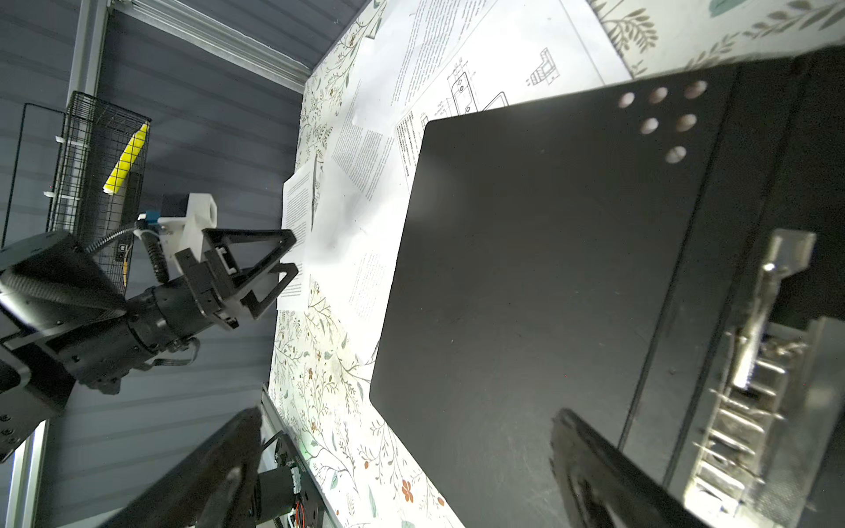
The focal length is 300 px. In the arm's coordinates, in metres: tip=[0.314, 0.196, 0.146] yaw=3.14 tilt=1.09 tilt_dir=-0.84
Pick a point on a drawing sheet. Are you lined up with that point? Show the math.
Drawing sheet: pixel (494, 77)
Where the gripper would land if it went straight down: (581, 385)
Gap right in the picture ≈ -0.034 m
Gap up in the picture ≈ 0.226 m
Picture right, in the arm's axes = (cos(yaw), sin(yaw)) = (cos(3.14), sin(3.14)) = (-1.000, 0.002)
Picture up, in the arm's axes = (-sin(yaw), cos(yaw)) = (-0.002, -1.000)
Move = gap right × picture right + gap up × picture up = -0.034 × (-1.000, 0.002) + 0.226 × (-0.002, -1.000) = (0.034, -0.226) m
Goal = tip + move = (0.314, 0.196) + (0.034, -0.226) = (0.348, -0.030) m
Distance to move = √(0.034² + (-0.226)²) = 0.229 m
Lined up (within 0.02 m)? 0.229 ≥ 0.02, so no
